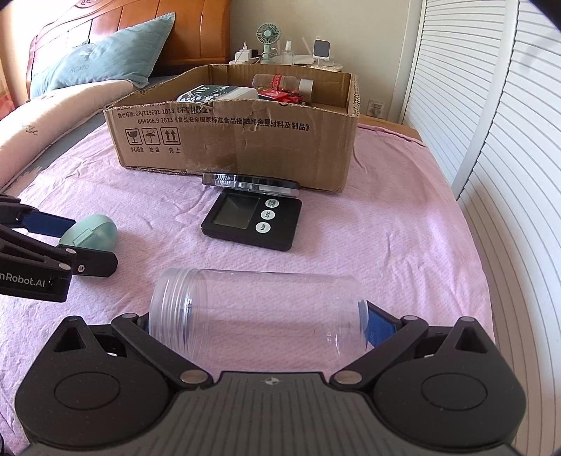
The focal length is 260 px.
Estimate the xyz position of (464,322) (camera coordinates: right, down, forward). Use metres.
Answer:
(0.071, 0.030, 0.073)

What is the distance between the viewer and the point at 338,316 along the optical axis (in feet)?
0.364

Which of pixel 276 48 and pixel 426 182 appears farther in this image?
pixel 276 48

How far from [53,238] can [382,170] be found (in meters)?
0.357

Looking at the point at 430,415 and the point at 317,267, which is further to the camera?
the point at 317,267

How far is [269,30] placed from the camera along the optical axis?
2.716 feet

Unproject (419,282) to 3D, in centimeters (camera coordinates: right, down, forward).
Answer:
(10.7, 3.0, 16.7)

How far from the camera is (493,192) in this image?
357 millimetres

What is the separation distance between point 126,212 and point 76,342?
17.1 cm

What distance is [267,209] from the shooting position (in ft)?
0.670

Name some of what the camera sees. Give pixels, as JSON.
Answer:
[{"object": "clear plastic jar", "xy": [252, 312]}]

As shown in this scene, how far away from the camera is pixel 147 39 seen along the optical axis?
2.522 ft

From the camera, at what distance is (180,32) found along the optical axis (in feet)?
2.775

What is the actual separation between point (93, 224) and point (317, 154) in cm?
18.8

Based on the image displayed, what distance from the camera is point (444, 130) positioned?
2.108 ft

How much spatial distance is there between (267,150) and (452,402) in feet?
0.689

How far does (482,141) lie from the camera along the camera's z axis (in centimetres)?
38.8

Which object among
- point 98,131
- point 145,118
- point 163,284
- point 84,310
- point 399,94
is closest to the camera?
point 163,284
